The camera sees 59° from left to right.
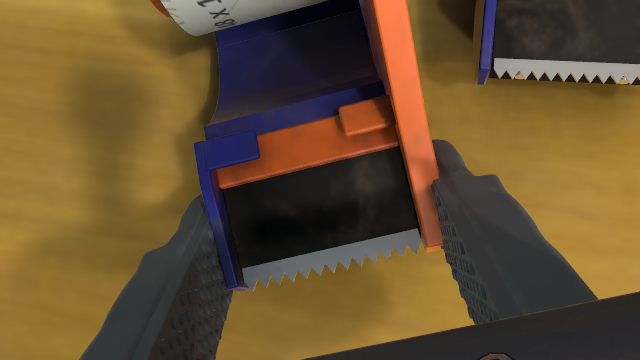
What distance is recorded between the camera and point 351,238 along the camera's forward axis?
0.530ft

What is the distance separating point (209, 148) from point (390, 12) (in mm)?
63

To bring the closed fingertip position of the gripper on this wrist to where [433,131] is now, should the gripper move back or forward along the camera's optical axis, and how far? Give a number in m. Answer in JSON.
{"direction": "forward", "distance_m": 0.030}

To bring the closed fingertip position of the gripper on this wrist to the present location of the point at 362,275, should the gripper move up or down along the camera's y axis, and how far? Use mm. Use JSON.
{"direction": "down", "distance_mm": 28}

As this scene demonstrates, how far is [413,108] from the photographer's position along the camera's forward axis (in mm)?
144

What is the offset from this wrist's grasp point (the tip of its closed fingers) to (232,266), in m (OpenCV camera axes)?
(-0.027, 0.018, -0.025)

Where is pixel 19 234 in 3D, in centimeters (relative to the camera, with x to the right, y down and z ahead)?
(-12.1, 2.2, 23.0)

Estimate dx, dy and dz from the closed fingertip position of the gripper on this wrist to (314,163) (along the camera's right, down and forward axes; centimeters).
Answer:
(-0.4, -1.1, -2.5)

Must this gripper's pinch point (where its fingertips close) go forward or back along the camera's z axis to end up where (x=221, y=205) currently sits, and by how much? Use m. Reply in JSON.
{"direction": "back", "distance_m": 0.023}

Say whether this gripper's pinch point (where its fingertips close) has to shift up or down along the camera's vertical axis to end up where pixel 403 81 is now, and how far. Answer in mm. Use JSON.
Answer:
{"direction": "up", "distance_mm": 31}

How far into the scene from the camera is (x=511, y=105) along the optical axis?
0.21m

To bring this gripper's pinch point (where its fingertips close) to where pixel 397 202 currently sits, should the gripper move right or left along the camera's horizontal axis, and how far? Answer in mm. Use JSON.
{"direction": "right", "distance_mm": 20}

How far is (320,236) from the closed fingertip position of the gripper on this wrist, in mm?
25

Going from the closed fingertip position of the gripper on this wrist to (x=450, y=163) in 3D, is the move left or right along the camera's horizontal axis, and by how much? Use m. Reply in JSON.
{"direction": "right", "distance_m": 0.034}

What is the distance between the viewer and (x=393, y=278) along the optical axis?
0.20 meters

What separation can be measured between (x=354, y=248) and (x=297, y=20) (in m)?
0.10

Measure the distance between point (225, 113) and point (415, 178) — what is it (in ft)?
0.22

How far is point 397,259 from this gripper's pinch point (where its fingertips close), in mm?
39

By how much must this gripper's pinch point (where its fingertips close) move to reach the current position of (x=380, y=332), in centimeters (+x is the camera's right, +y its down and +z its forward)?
(1.9, 4.7, 1.4)

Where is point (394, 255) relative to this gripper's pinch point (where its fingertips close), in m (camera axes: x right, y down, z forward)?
(0.025, 0.021, 0.020)
